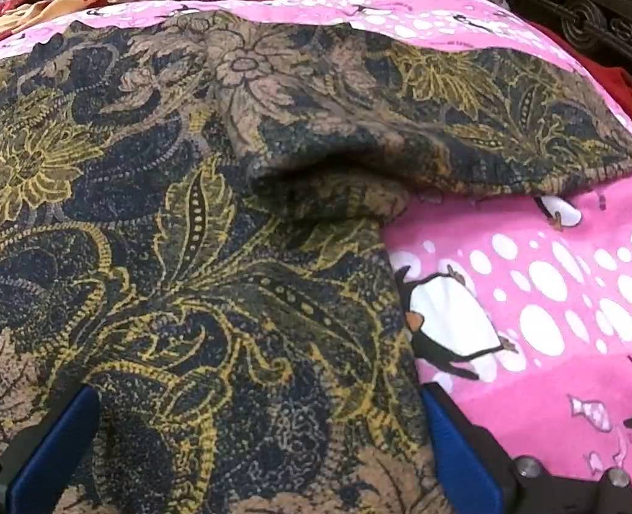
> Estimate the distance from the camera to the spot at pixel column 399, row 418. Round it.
10 centimetres
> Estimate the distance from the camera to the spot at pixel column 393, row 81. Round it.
20 centimetres
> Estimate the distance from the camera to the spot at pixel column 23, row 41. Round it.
25 centimetres
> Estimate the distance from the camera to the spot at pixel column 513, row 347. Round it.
13 centimetres
